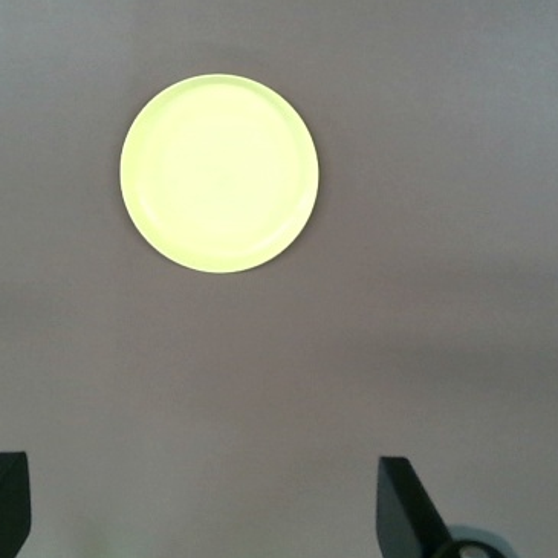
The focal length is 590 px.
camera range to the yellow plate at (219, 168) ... 56.6 cm.
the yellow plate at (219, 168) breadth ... 18.6 cm.
